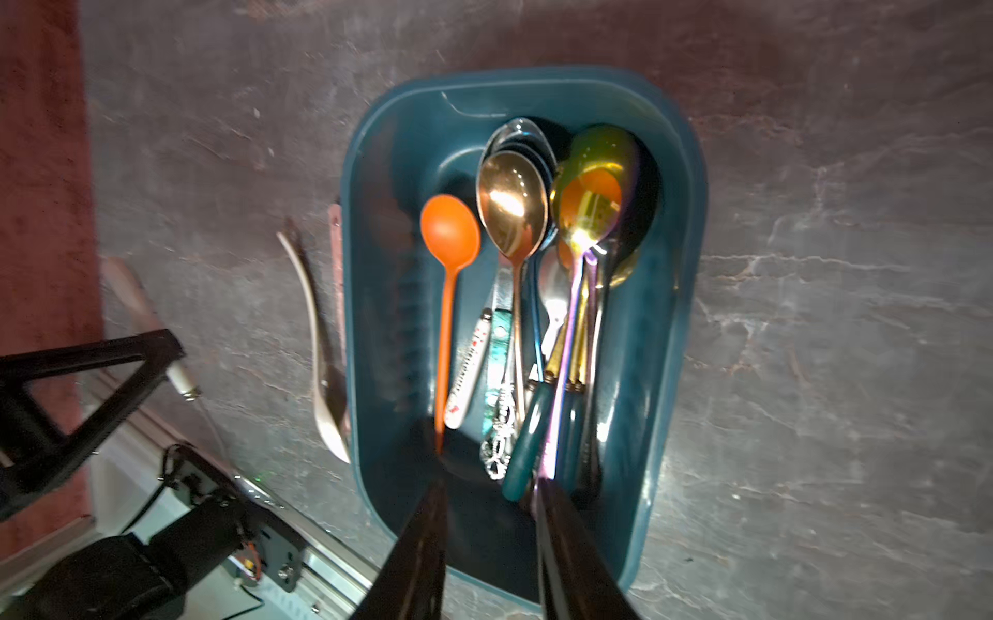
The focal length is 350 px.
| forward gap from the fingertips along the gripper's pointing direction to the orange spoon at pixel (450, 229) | 14 cm |
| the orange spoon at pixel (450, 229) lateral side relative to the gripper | Left |
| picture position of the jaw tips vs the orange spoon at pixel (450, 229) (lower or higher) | Lower |
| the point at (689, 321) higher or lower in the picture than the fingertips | Higher |
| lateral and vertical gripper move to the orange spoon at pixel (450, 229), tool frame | 3 cm to the left, 3 cm up |
